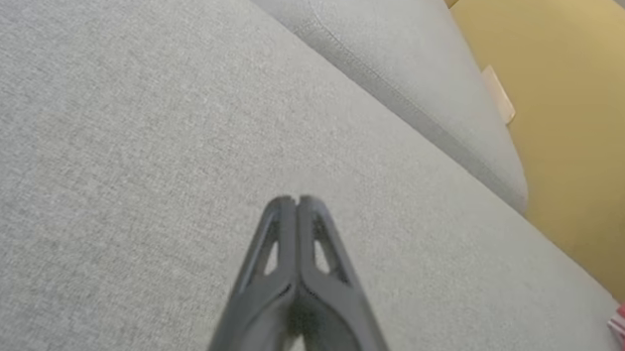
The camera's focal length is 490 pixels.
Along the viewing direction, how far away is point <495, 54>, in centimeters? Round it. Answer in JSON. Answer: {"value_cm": 131}
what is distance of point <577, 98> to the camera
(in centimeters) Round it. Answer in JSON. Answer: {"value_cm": 99}
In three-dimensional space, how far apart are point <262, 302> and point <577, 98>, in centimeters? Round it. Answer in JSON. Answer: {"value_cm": 108}
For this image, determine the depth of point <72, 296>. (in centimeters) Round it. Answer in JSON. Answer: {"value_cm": 17}
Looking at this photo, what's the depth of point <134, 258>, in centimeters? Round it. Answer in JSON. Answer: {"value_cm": 19}
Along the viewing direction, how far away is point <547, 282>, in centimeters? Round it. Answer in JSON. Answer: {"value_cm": 48}
